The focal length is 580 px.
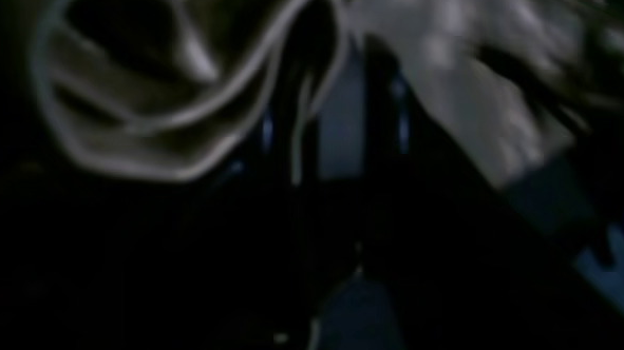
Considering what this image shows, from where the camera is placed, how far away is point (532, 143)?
29.1 cm

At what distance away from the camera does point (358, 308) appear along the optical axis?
0.230 m

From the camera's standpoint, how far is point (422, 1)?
0.247 meters

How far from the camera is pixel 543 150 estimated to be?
0.298 meters
